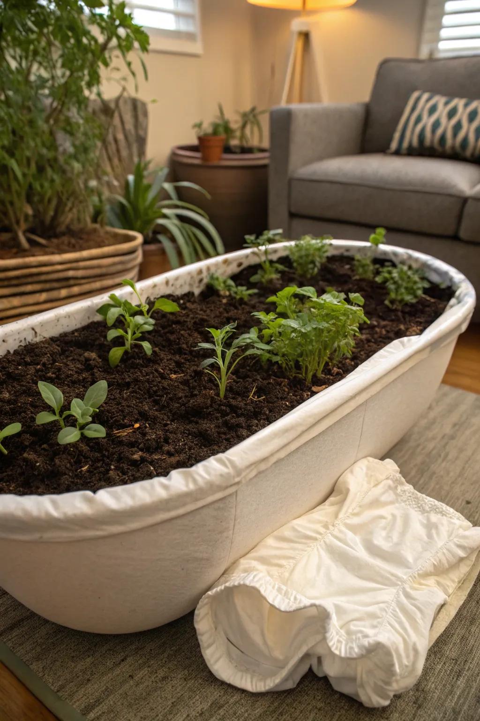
Tell me the distance from the viewpoint to the gray sofa armrest. Answer in a sentence.
Answer: I'd say 279 centimeters.
Could you estimate how far the terracotta pot at (227, 190) is from the camera? Answer in a sentence.
Answer: The terracotta pot at (227, 190) sits about 308 centimeters away.
Estimate the camera's range to the spot at pixel (150, 356). Tell me briefly.
Answer: Around 177 centimeters.
How far from the gray sofa armrest at (307, 146) is the terracotta pot at (227, 190)? Tell me briefly.
Answer: Roughly 42 centimeters in a straight line.
